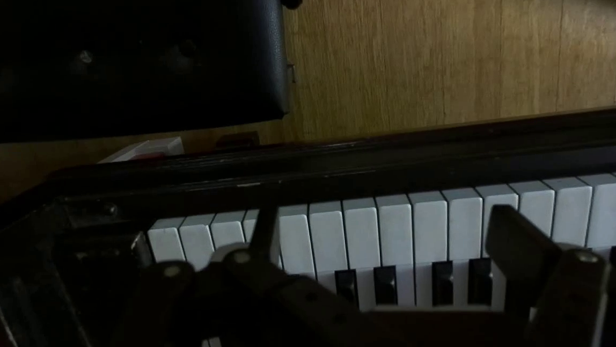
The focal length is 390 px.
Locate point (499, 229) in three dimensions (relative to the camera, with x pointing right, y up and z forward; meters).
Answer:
(0.074, -0.021, 0.152)

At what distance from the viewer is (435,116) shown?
0.992 m

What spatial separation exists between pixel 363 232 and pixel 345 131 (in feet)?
2.473

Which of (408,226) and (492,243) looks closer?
(492,243)

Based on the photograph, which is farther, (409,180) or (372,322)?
(409,180)

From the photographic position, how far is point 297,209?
0.922ft

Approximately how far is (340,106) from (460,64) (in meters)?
0.303

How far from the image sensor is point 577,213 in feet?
0.871

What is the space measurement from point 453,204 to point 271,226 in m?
0.171

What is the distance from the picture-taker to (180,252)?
286 mm

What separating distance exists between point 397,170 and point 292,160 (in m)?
0.079

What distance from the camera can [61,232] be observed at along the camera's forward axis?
0.289m

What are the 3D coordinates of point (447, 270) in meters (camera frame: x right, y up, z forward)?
(0.099, -0.069, 0.281)

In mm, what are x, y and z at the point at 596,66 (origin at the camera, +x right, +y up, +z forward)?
(687, 254, 942)

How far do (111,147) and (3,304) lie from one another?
85.4 cm

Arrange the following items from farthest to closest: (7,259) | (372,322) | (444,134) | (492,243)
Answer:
(444,134), (7,259), (492,243), (372,322)

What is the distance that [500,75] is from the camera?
954mm

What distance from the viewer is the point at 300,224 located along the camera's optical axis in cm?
27.5

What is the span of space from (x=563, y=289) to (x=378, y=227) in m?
0.181

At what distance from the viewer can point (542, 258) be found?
12.6cm

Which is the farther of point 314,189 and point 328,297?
point 314,189

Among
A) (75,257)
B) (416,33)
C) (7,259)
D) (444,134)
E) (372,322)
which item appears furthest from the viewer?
(416,33)

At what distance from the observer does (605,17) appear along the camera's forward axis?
2.977ft
